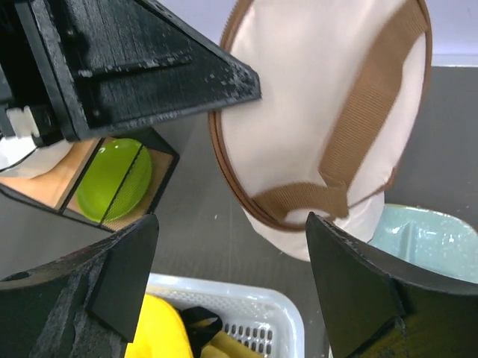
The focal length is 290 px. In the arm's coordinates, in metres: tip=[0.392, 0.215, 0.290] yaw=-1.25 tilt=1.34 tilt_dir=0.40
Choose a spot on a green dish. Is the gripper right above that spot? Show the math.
Green dish: at (112, 179)
Going straight down, the gripper lands at: (294, 283)
Offset right in the picture ≈ -0.277 m
Offset up in the picture ≈ 0.165 m
Picture right, in the arm's axes = (cos(yaw), sin(yaw)) = (cos(-1.25), sin(-1.25)) = (0.315, -0.949)
Picture up, in the arm's axes = (-sin(yaw), cos(yaw)) = (0.949, 0.315)
Move = offset right × picture right + offset up × picture up = -0.277 × (0.315, -0.949) + 0.165 × (0.949, 0.315) = (0.069, 0.315) m
Goal = tip + move = (0.392, 0.215) + (0.069, 0.315) = (0.461, 0.530) m
Length of the move = √(0.069² + 0.315²) = 0.322 m
Lined up (within 0.02 m)? 0.322 ≥ 0.02, so no
